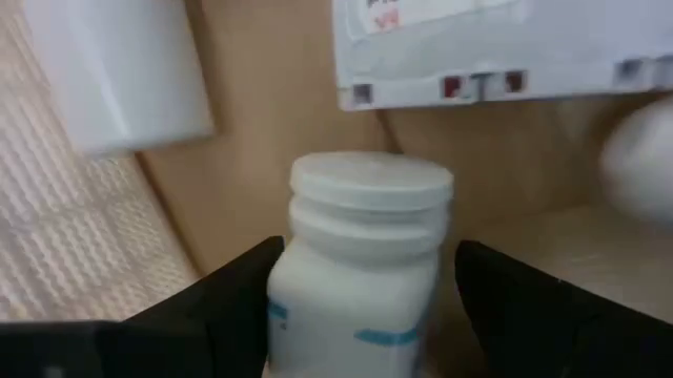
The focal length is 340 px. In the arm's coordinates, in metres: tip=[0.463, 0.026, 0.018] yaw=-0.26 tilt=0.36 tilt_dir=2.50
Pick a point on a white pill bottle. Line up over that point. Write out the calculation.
White pill bottle: at (363, 242)
Where the gripper would land: (370, 251)
Error right in the image ≈ 0.008 m (measured parallel to the ground, though from here the point appears left of the landing spot)
Error up in the image ≈ 0.017 m
Image right, in the arm's axes = (cos(yaw), sin(yaw)) = (cos(-0.26), sin(-0.26)) = (0.966, -0.257)
Image up, in the arm's axes = (-sin(yaw), cos(yaw)) = (0.257, 0.966)
Move = error right × image right + error up × image up = 0.008 × (0.966, -0.257) + 0.017 × (0.257, 0.966) = (0.012, 0.014) m
Goal = tip + move = (0.463, 0.026) + (0.012, 0.014) = (0.475, 0.040) m
Distance to move = √(0.012² + 0.014²) = 0.018 m
Lined up before the move (within 0.02 m)? 0.018 < 0.02, so yes
